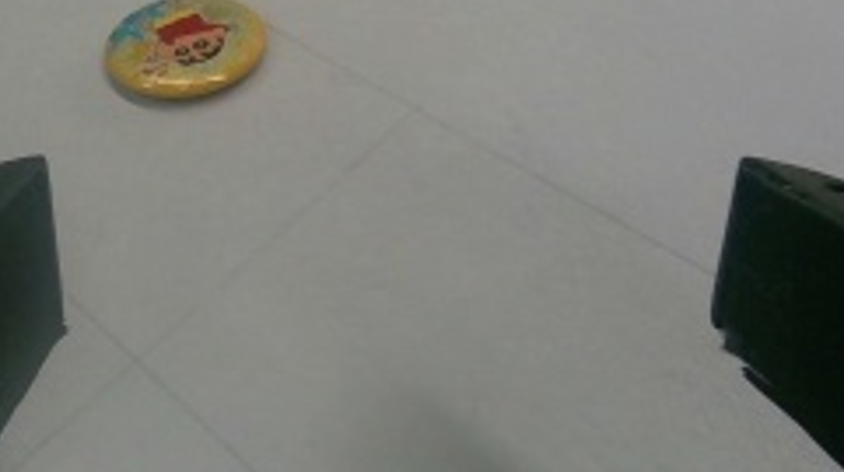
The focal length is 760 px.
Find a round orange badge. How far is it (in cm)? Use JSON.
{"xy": [187, 43], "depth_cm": 20.5}
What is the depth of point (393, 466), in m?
0.14
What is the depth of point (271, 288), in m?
0.16
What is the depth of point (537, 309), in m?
0.16
